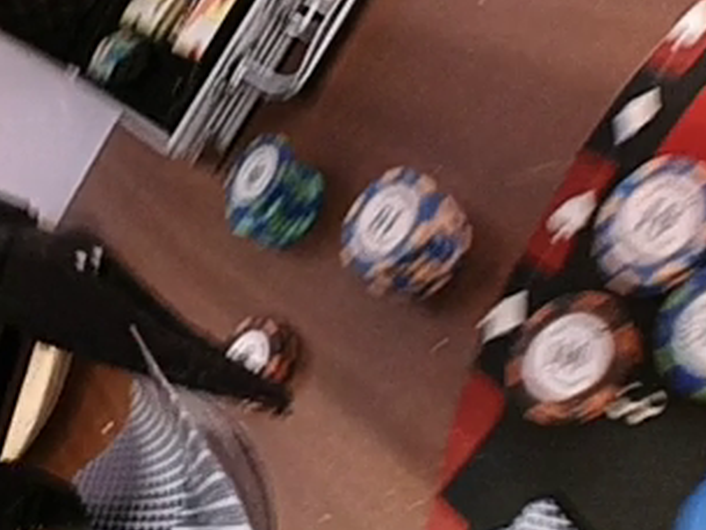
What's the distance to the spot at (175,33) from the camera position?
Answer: It's about 483 millimetres away.
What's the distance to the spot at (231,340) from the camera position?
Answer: It's about 358 millimetres away.
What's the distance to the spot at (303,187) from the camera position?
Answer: It's about 357 millimetres away.
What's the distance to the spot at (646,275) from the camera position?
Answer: It's about 234 millimetres away.
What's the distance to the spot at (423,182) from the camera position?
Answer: It's about 287 millimetres away.
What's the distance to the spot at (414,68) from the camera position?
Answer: It's about 353 millimetres away.
